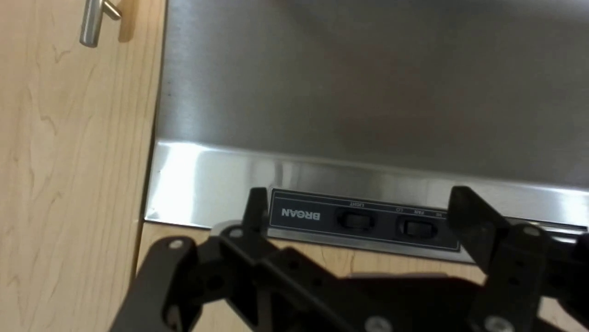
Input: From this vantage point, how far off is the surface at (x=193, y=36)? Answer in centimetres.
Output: 15.9 cm.
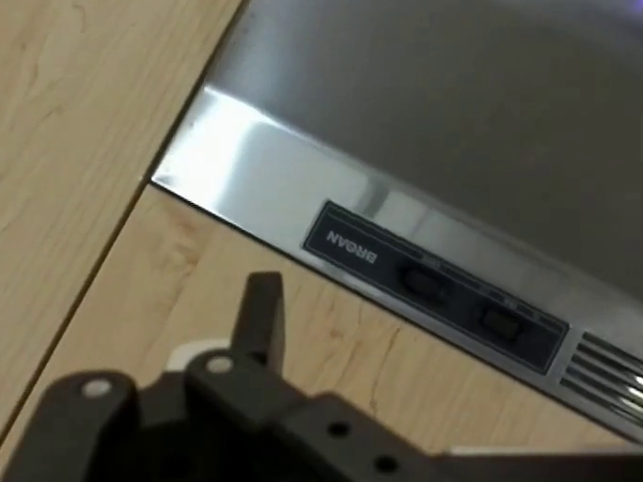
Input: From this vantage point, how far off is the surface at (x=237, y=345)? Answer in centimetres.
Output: 12.5 cm.
